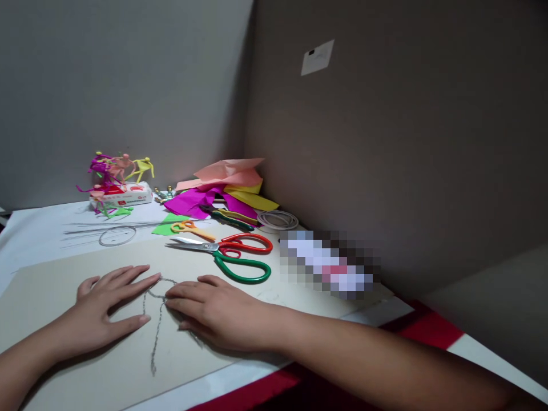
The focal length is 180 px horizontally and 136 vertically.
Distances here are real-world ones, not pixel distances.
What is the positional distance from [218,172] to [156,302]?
441 mm

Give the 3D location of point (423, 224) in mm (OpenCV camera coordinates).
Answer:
(310, 55, 515)

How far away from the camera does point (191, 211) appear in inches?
18.37

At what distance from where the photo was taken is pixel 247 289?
29.6cm

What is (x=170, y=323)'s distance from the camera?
0.713 ft

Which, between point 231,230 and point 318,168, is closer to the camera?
point 231,230

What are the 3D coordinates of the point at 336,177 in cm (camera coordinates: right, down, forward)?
(17.3, -11.0, 61.4)

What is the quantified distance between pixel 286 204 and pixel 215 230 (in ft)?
0.78

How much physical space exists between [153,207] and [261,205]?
322mm

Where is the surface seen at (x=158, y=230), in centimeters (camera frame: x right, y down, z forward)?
(-27.5, 8.3, 37.3)

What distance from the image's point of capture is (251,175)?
0.55 m

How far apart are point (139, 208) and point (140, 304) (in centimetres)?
34.6

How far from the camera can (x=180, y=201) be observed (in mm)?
471

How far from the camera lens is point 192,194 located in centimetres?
50.6

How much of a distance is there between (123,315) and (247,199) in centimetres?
43.2

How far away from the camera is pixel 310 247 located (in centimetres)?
39.7

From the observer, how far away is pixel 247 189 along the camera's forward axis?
0.56 metres

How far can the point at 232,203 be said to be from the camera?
517 millimetres

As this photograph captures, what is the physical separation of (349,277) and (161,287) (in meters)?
0.32
